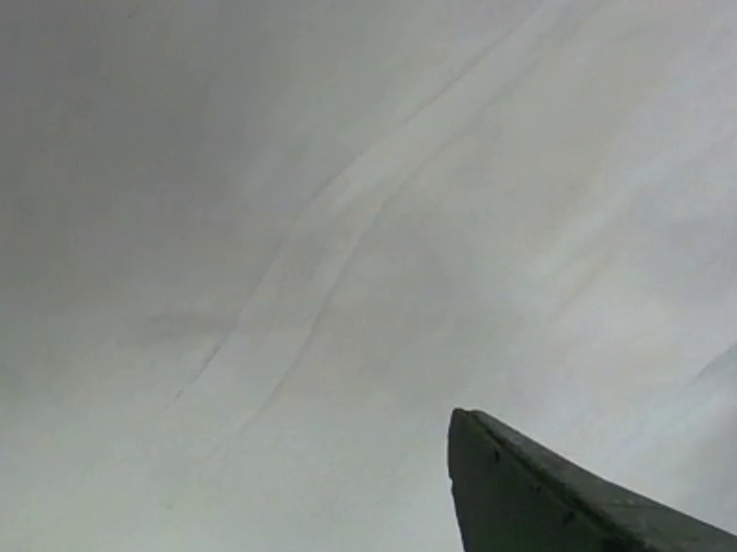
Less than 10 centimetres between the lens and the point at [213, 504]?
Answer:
No
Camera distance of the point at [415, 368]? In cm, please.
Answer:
25.4 centimetres
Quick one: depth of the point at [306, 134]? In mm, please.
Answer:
180 millimetres
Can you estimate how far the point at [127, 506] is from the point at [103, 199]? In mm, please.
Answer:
103 millimetres
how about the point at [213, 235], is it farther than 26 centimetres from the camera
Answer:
No
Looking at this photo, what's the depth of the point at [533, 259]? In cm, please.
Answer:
25.3 centimetres
